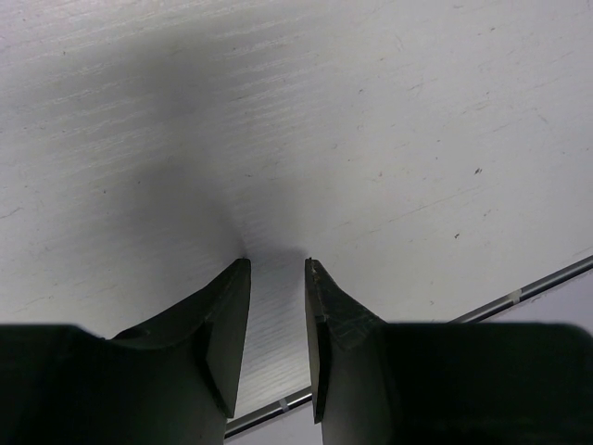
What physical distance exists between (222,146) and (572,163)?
0.178 meters

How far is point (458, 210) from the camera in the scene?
17.5 centimetres

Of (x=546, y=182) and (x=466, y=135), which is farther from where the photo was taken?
(x=546, y=182)

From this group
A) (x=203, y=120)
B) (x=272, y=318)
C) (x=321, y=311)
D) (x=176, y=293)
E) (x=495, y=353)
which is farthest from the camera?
(x=272, y=318)

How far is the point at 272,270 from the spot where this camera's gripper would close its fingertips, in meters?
0.008

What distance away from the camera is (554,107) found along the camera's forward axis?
161mm

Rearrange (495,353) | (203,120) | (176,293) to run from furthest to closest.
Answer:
(176,293)
(203,120)
(495,353)

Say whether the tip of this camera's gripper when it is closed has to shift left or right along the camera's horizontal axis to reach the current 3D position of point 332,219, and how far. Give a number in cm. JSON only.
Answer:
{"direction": "right", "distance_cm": 2.3}

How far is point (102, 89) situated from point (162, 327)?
72 millimetres

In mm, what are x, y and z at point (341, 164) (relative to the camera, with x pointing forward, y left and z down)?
(141, -20, -24)

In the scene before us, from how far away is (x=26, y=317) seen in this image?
0.433 feet

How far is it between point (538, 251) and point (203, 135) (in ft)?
0.675

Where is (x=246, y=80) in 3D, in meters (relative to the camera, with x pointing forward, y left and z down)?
(0.115, 0.014, -0.046)

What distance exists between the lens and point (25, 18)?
9.1 centimetres

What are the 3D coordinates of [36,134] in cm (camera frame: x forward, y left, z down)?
(10.4, 7.3, -2.6)

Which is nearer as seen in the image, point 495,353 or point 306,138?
point 495,353

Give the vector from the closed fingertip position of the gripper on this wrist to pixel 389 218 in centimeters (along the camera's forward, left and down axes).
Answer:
(1.4, -5.0, -2.0)

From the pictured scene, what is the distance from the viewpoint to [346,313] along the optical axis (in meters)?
0.087

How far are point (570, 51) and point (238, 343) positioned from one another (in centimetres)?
17.5

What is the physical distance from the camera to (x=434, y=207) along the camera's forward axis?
0.553ft

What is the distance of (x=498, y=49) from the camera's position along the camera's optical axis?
0.138 m

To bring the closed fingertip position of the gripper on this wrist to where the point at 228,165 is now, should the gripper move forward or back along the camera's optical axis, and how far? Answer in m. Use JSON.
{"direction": "back", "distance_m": 0.022}

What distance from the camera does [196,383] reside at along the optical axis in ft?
0.232

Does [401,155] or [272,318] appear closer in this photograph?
[401,155]

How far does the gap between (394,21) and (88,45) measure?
0.309ft

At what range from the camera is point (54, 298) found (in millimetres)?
132

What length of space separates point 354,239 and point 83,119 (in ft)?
0.370
